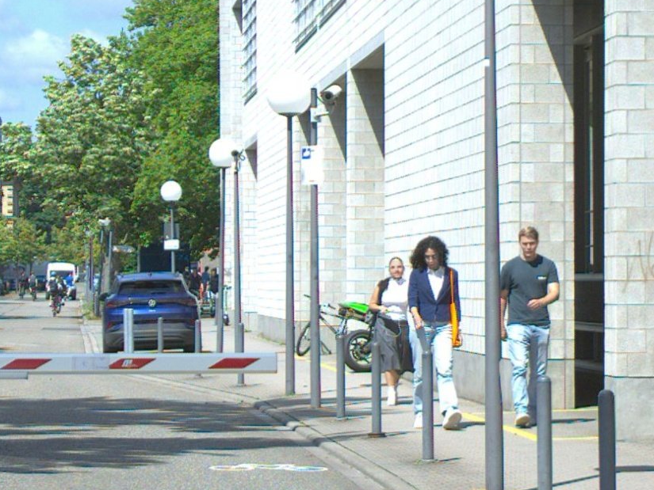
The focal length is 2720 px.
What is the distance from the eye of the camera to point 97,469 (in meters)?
20.1

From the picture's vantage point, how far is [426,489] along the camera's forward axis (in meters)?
18.2

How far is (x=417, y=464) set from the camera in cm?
2067

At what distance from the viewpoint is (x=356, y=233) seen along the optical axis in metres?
49.4

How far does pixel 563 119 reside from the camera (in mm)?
27900

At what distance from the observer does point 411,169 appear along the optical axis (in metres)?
38.7

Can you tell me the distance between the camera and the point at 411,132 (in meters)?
38.7

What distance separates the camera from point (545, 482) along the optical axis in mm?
18503

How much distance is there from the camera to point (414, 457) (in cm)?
2124

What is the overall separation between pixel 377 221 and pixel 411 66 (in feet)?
18.7

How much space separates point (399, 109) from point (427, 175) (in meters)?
7.20

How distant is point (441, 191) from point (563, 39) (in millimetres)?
7632

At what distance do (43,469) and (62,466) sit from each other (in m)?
0.27

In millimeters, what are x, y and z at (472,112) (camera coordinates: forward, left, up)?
(32409, -1731, 1566)

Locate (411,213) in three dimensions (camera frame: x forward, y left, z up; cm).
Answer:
(3870, -121, 44)

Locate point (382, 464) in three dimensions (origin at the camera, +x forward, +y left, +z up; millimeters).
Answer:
(20915, -427, -1678)

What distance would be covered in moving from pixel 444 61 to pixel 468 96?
2217 mm
